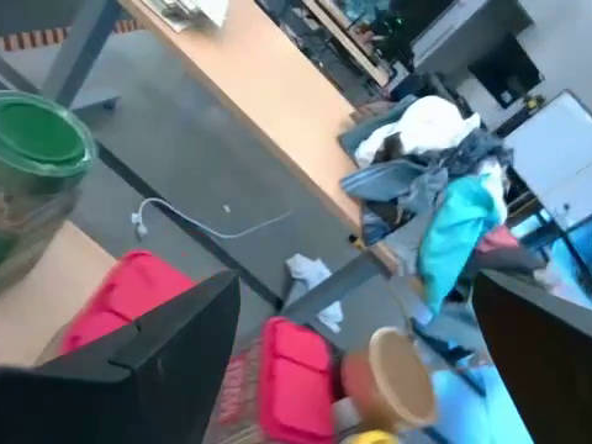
<question>Is pulling the tan-lidded jar at (400, 375) to the right in the photo a way to move it away from the green-lidded jar at (11, 185)?</question>
<answer>yes</answer>
<question>If you numbered the green-lidded jar at (11, 185) and the tan-lidded jar at (400, 375) from left to right, which would get number 1: the green-lidded jar at (11, 185) or the tan-lidded jar at (400, 375)?</question>
<answer>the green-lidded jar</answer>
